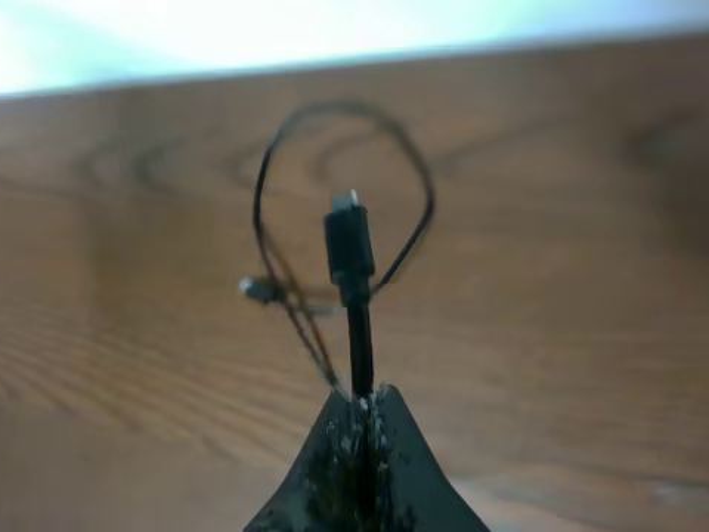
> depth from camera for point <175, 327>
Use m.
Looks like 0.423 m.
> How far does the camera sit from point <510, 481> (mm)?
Maybe 302 mm.
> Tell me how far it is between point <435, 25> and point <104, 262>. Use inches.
Roughly 14.8 in.
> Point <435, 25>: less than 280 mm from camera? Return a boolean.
False
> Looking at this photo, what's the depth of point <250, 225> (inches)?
It's roughly 16.7 in from the lens.
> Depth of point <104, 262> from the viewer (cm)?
Somewhere near 47.4 cm.
